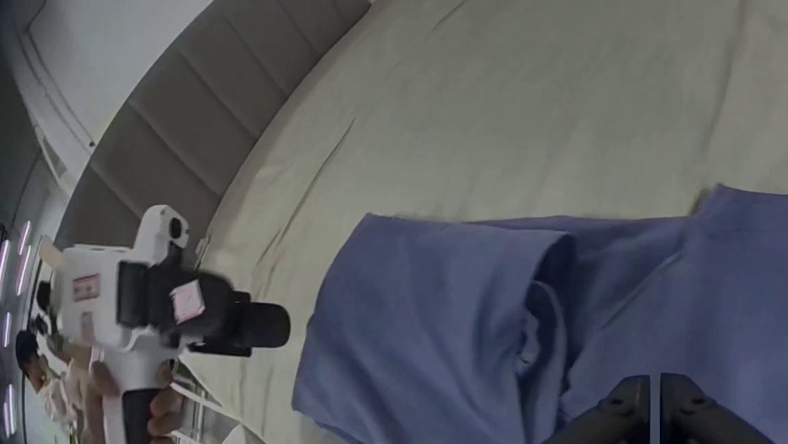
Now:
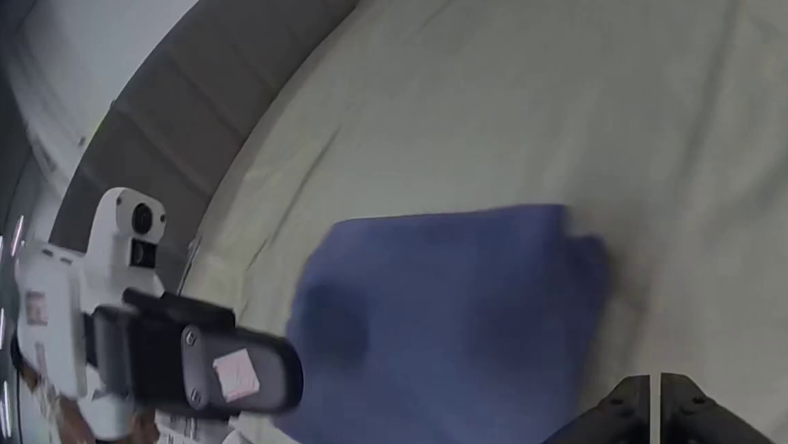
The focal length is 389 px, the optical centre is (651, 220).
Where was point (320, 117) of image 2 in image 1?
[333, 117]
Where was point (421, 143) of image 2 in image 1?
[435, 138]
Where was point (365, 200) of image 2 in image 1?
[378, 194]
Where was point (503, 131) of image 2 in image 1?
[517, 125]
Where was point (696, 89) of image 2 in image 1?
[708, 82]
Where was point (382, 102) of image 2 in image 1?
[396, 101]
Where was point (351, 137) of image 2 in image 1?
[364, 135]
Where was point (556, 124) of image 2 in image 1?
[569, 117]
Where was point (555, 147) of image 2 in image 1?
[568, 139]
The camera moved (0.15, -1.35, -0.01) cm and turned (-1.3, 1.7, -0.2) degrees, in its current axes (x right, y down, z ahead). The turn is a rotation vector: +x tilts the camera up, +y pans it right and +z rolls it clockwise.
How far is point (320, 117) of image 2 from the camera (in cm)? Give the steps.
Match in image 1: (333, 117)
Lens distortion: too large to triangulate
Depth ≈ 44.3 cm
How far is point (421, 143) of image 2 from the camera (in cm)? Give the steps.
Match in image 1: (435, 138)
Lens distortion: too large to triangulate
Depth ≈ 33.2 cm
